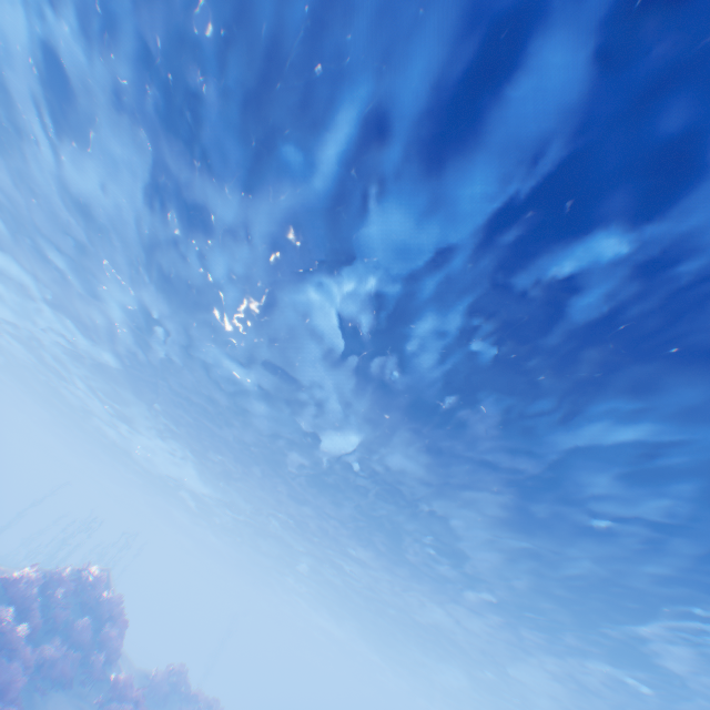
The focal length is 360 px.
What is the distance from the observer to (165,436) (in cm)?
2733

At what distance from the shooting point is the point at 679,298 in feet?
21.8

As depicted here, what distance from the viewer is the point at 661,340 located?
7227mm

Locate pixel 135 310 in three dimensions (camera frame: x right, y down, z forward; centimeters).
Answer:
(-1030, -211, 1669)

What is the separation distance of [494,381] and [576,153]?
18.4ft

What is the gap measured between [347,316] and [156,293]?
9205 millimetres

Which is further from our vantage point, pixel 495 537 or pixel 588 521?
pixel 495 537

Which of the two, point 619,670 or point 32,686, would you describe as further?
point 619,670

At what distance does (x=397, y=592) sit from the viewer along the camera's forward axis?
83.6 feet

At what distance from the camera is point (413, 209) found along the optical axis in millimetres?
7855

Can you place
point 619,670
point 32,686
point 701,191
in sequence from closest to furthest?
point 701,191 < point 32,686 < point 619,670

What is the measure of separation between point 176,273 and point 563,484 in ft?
49.8

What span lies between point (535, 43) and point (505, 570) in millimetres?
18645

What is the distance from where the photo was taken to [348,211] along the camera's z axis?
8.59 m

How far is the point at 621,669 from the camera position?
17.1 m

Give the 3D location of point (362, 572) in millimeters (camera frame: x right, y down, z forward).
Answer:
(535, 16177, 26344)

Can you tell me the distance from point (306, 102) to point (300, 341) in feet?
23.2

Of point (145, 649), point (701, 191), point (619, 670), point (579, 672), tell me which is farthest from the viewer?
point (145, 649)

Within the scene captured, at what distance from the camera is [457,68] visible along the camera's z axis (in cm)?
603

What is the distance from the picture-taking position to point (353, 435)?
48.8ft

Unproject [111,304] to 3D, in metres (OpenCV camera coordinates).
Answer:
(-11.98, -2.48, 17.47)

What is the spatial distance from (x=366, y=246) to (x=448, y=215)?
7.25 ft

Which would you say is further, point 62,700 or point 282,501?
point 282,501
